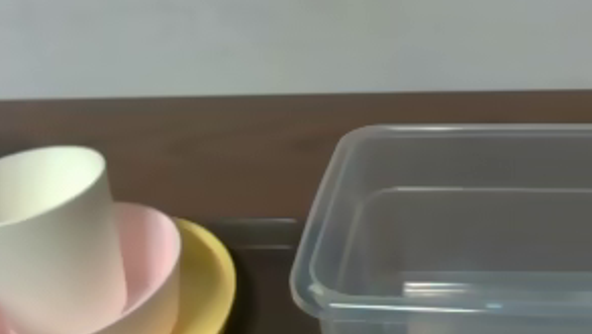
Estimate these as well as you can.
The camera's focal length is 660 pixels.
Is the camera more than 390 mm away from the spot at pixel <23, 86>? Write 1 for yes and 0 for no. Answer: 1
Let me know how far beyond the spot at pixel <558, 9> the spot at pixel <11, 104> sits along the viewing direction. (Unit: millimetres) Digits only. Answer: 172
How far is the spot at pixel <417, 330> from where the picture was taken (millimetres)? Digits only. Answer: 248
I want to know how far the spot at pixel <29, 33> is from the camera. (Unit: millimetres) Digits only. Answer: 659
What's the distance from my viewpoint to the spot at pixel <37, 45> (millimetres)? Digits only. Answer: 664
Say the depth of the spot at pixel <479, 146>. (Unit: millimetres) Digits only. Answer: 343
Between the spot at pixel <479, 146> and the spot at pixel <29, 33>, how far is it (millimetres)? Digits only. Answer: 481
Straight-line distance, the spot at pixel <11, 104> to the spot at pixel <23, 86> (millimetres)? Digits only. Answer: 22
